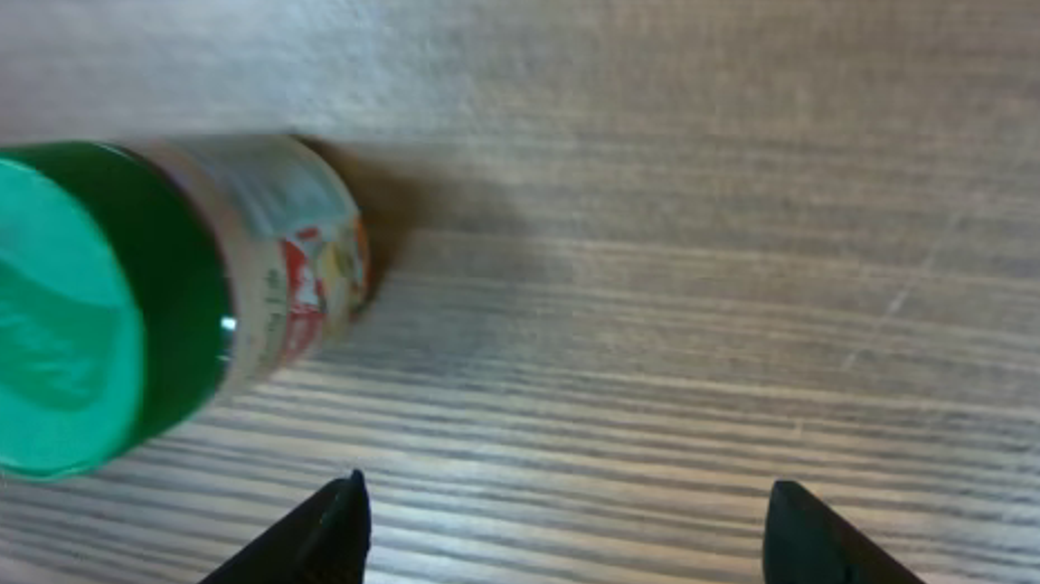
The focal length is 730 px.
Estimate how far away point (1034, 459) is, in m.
0.173
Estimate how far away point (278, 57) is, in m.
0.205
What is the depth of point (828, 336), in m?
0.180
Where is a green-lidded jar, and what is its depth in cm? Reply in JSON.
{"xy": [108, 283], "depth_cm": 12.7}
